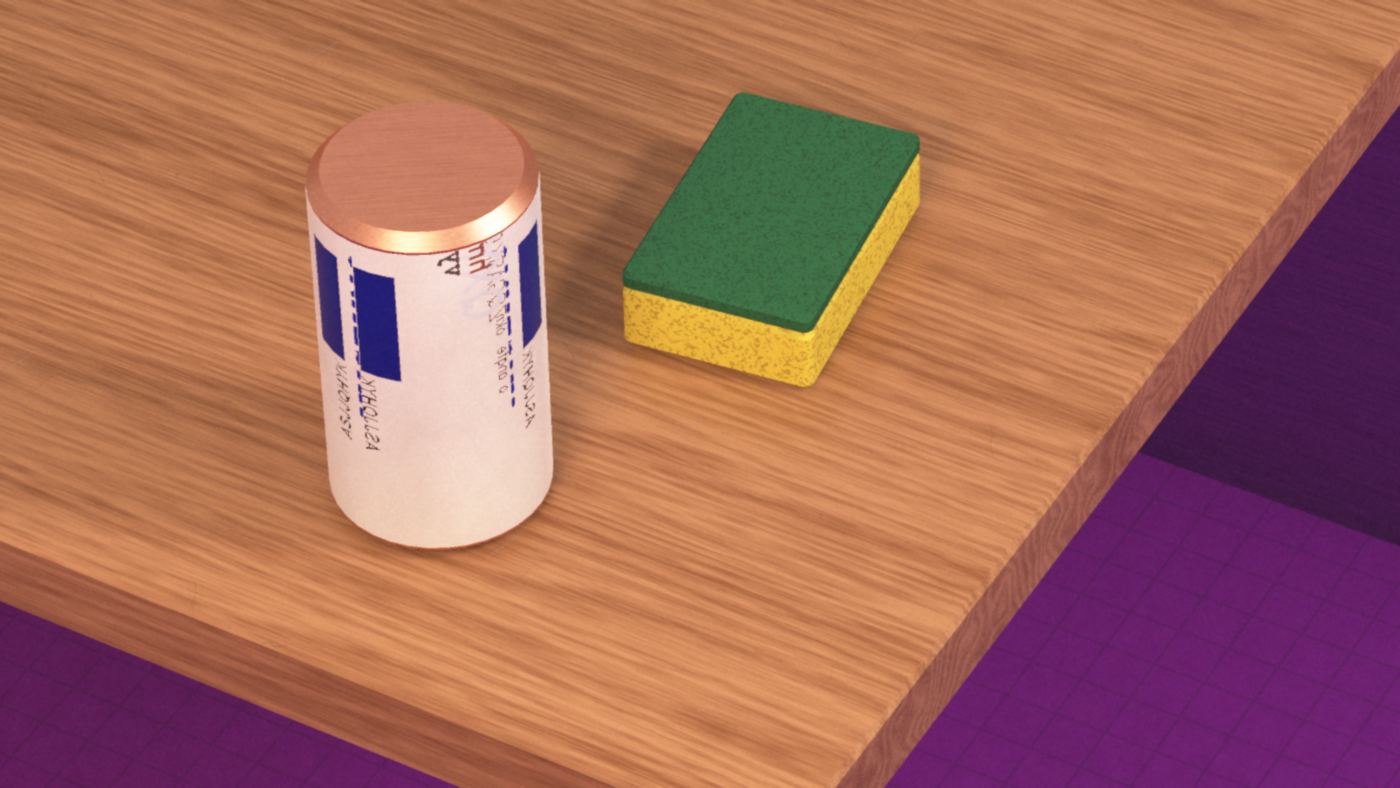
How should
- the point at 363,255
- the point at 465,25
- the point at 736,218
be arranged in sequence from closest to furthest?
the point at 363,255
the point at 736,218
the point at 465,25

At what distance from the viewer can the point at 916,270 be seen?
1.797 metres

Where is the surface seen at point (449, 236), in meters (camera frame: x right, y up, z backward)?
(-0.070, 0.044, -1.627)

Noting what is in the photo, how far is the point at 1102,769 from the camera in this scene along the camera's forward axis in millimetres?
2482

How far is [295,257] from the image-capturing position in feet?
5.928

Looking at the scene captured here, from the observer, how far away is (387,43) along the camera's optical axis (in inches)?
74.23

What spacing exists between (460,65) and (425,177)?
0.237 m

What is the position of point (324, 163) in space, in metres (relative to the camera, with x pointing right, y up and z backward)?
(-0.106, 0.065, -1.649)

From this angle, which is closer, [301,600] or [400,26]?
[301,600]

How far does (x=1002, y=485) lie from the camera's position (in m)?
1.724

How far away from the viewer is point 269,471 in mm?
1734

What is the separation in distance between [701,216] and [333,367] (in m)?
0.152

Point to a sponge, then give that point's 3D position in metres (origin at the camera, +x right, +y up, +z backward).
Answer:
[772, 239], at (0.022, 0.047, -1.765)

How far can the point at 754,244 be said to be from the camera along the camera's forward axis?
1764mm

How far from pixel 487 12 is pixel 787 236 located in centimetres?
17.9

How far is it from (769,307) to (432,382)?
0.426 ft

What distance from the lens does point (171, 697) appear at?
2.524m

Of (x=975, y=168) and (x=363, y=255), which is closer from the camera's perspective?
(x=363, y=255)
